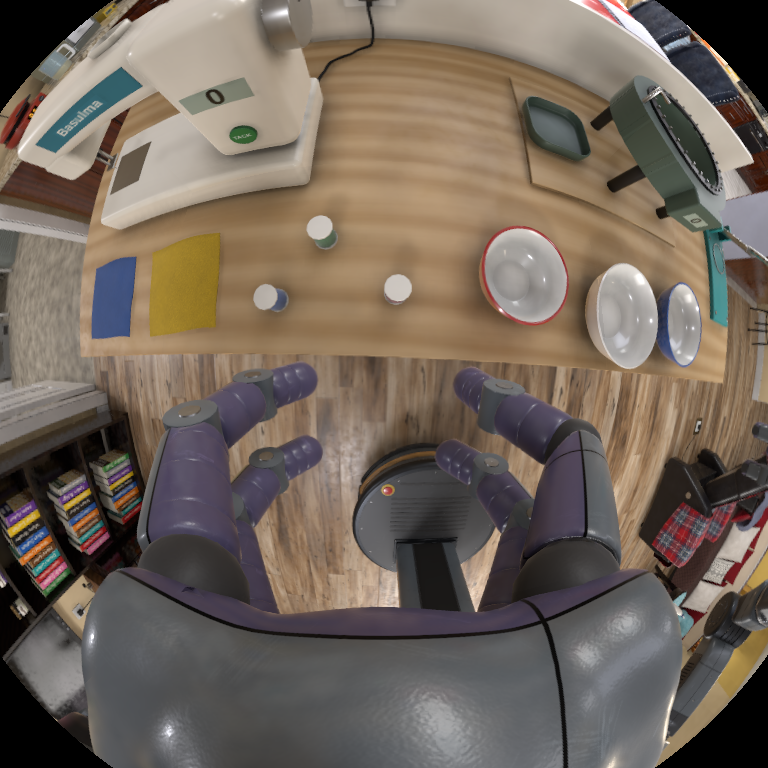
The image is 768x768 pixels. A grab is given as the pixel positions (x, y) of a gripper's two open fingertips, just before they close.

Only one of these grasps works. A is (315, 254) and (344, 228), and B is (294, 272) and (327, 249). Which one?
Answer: A

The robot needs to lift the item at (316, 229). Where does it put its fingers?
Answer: [[306, 246], [342, 225]]

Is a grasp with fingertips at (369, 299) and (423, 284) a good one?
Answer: Yes

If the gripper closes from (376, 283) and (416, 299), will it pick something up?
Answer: Yes

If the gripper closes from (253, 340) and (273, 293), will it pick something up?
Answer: No

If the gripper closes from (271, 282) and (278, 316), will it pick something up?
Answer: Yes

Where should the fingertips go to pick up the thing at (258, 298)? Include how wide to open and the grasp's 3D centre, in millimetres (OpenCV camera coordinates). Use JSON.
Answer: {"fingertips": [[269, 319], [280, 280]], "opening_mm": 50, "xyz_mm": [-134, -104, 321]}

